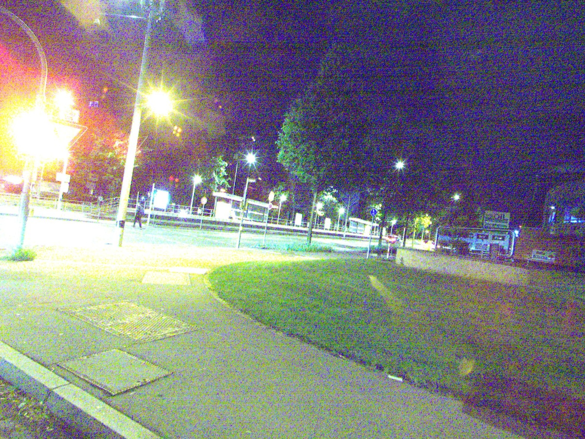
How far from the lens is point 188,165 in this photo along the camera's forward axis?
5523 cm

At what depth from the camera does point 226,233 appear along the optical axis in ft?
107

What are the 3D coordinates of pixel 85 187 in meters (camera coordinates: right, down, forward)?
(-34.58, -5.14, 61.36)

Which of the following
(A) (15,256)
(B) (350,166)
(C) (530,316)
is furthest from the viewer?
(B) (350,166)

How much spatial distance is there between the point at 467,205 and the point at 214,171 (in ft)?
135

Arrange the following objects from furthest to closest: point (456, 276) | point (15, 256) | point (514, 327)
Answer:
point (15, 256), point (456, 276), point (514, 327)

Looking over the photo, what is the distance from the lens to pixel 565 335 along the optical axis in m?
4.78

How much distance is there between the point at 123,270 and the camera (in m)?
8.27

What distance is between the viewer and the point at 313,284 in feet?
23.0

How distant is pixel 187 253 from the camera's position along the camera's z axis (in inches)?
538

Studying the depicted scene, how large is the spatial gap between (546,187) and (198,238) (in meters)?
55.7

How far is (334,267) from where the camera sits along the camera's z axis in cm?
838

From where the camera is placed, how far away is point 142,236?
20175 millimetres

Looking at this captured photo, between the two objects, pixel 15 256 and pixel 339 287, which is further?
pixel 15 256

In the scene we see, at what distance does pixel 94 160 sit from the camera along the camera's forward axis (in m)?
52.0

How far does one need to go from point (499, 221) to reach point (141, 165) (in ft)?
180

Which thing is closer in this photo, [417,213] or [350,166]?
[350,166]

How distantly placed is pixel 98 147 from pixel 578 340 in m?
50.5

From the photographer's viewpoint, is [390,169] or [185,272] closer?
[185,272]

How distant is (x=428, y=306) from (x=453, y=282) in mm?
1271

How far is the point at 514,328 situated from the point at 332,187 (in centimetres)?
2208

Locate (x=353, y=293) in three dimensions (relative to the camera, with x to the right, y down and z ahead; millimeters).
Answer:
(1061, 1242, 6223)

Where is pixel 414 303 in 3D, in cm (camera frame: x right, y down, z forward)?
(197, 130, 576)
